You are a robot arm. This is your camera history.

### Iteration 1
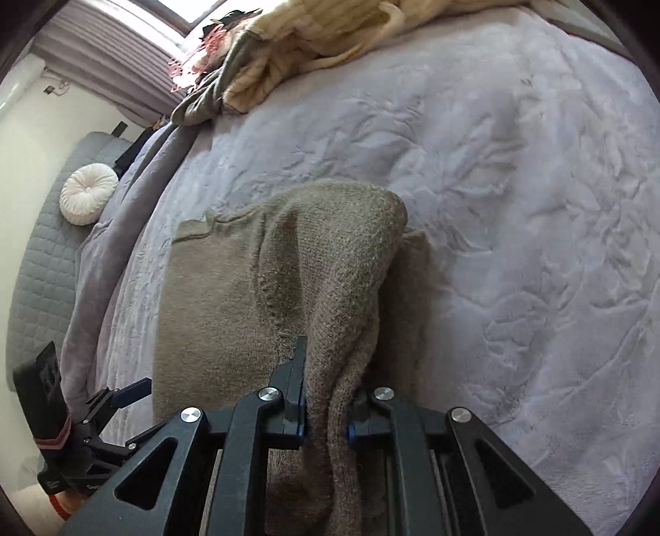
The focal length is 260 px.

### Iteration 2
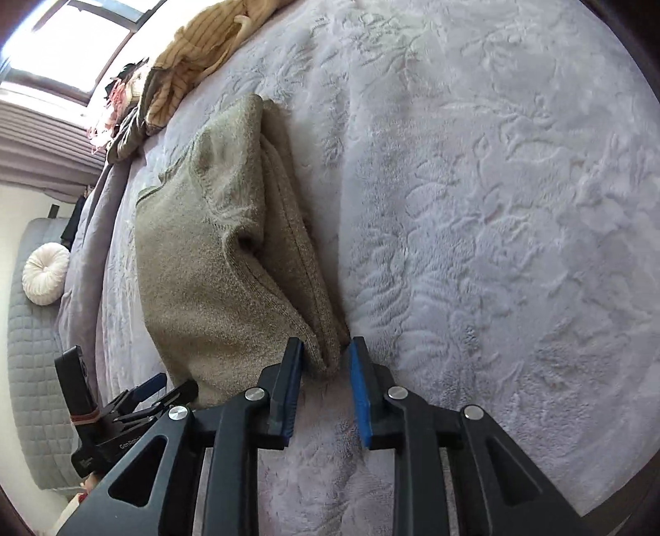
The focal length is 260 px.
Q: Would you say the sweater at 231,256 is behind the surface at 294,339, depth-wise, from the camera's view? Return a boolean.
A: true
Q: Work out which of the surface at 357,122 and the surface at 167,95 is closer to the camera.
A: the surface at 357,122
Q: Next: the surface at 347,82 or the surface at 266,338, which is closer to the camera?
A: the surface at 266,338
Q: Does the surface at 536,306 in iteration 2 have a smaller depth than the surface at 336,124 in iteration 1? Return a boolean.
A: true
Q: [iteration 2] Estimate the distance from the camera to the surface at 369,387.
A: ~3.2 inches
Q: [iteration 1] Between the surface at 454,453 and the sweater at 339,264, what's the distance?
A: ~2.9 inches
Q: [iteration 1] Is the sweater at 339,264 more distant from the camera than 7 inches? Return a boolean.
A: false
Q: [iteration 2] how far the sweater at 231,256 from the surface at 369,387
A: ~4.3 inches
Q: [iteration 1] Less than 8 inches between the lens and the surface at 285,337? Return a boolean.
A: true
